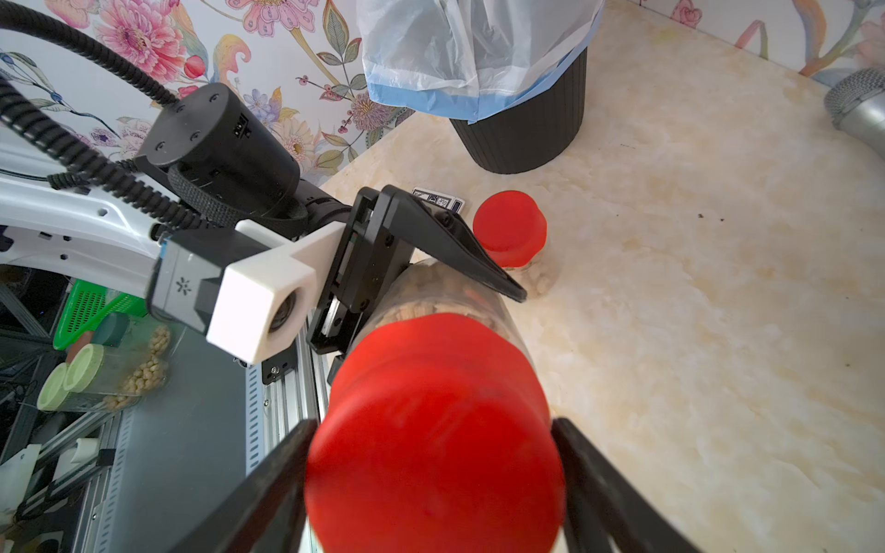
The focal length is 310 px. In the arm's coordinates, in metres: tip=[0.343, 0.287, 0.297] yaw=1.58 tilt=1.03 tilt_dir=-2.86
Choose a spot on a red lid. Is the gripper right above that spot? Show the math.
Red lid: pixel (508, 221)
Where the gripper would land: (434, 441)
Error right in the picture ≈ 0.011 m
Error up in the picture ≈ 0.179 m
Picture right, in the arm's axes = (cos(yaw), sin(yaw)) = (cos(1.58), sin(1.58)) = (-0.009, 1.000)
Picture up, in the arm's axes = (-sin(yaw), cos(yaw)) = (-1.000, -0.009)
Move = error right * picture right + error up * picture up = 0.011 * (-0.009, 1.000) + 0.179 * (-1.000, -0.009) = (-0.179, 0.009) m
New position = tip + move = (0.343, 0.287) + (-0.179, 0.009) = (0.164, 0.296) m
Length of the move = sqrt((-0.179)^2 + 0.009^2) = 0.179 m
Lined up (within 0.02 m)? 0.179 >= 0.02, so no
